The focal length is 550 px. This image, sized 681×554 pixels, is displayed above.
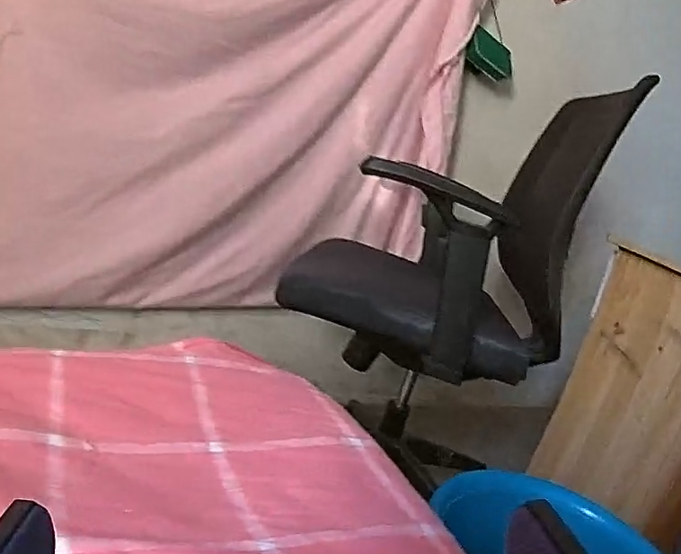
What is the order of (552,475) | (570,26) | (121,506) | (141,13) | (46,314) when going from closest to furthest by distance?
(121,506) → (552,475) → (141,13) → (46,314) → (570,26)

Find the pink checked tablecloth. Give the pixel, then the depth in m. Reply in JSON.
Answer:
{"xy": [182, 463], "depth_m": 0.302}

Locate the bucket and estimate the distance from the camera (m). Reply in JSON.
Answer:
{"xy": [479, 499], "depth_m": 0.464}

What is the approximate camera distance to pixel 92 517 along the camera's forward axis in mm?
232

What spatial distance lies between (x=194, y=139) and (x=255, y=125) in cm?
13.8

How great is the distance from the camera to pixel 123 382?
14.16 inches

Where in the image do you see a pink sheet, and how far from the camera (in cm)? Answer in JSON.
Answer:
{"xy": [48, 103], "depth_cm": 97.2}

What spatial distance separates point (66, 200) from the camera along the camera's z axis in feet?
3.418

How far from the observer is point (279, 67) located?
116.3 cm

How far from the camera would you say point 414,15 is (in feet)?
4.059

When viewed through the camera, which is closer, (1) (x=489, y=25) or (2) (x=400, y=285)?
(2) (x=400, y=285)

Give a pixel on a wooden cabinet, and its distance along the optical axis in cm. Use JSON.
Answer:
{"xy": [658, 400], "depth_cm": 71.6}

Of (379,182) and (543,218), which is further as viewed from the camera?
(379,182)

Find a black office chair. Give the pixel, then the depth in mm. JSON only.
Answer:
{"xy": [452, 301], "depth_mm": 725}

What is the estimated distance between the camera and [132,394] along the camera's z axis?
35.2 cm

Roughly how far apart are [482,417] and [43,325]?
1.310 m

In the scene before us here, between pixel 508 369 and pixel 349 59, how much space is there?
79.2 centimetres

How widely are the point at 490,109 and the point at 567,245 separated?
0.814 m

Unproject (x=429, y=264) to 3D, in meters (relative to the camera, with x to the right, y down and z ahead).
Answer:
(0.200, -0.029, 1.221)

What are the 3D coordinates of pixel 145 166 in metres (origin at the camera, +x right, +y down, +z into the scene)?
(-0.406, -0.242, 1.099)

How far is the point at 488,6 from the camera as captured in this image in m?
1.358

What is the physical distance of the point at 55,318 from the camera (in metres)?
1.137
